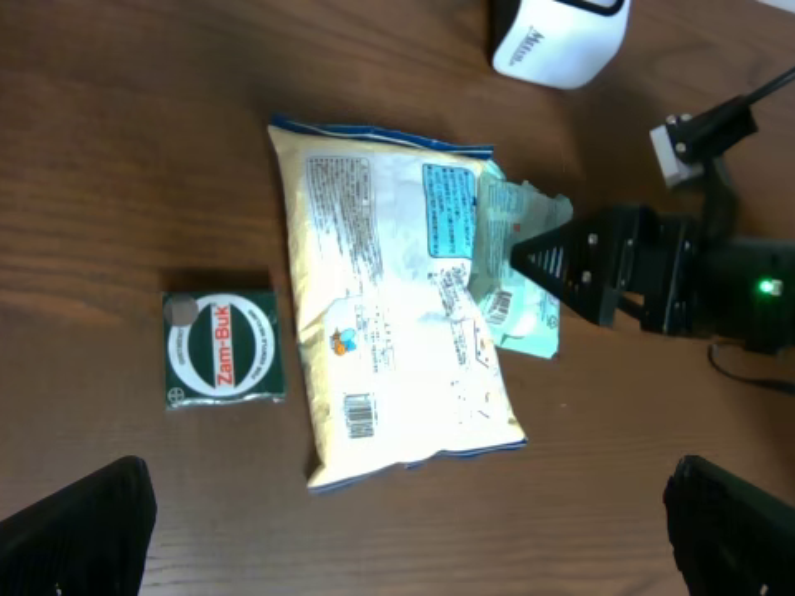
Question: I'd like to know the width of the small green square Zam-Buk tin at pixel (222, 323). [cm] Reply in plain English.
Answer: Maybe 5.8 cm.

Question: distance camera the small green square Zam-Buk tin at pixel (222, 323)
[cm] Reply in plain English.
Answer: Maybe 29.4 cm.

